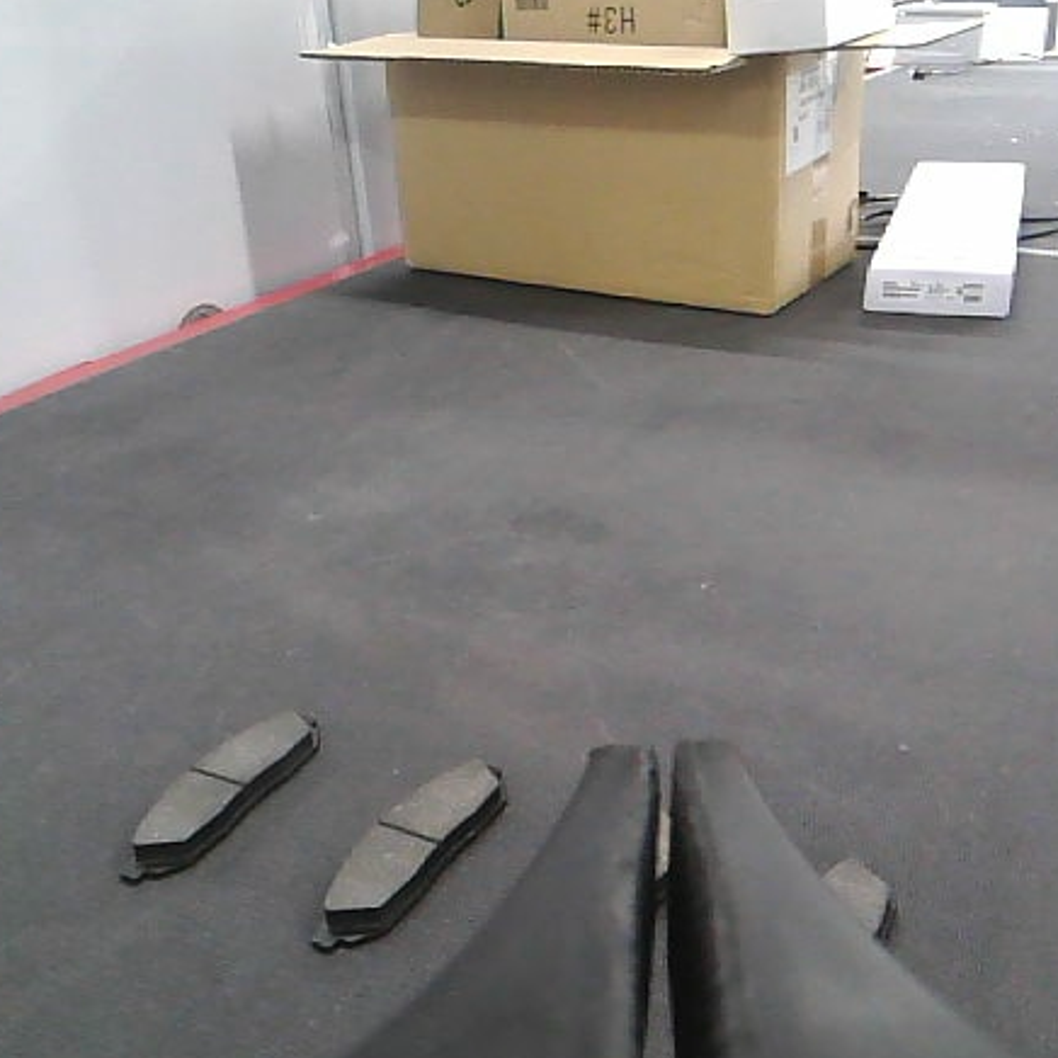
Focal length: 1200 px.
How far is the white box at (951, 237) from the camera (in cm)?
126.4
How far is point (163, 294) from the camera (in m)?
1.204
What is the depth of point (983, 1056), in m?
0.074
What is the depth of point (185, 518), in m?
0.809
